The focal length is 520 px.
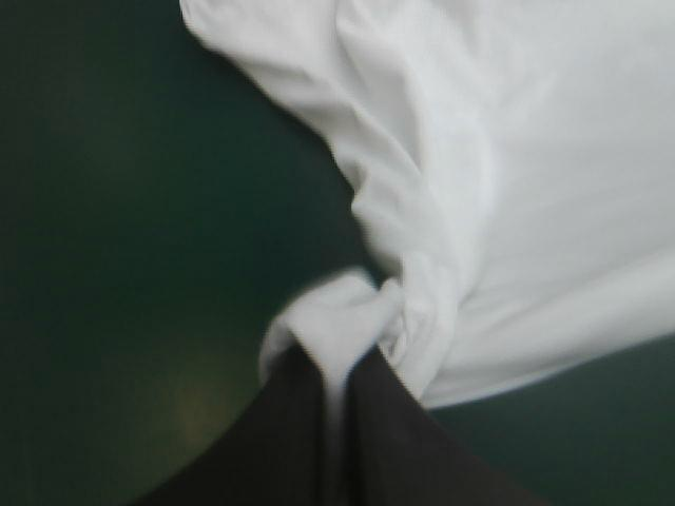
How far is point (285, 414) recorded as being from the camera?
0.264 feet

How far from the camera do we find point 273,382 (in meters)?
0.09

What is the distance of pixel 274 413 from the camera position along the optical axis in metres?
0.08

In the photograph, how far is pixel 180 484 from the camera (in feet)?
0.20

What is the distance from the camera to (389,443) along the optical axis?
73 millimetres

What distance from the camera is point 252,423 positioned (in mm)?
78

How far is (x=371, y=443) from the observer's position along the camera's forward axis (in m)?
0.07

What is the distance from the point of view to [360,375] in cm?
9.3

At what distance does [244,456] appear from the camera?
0.07m
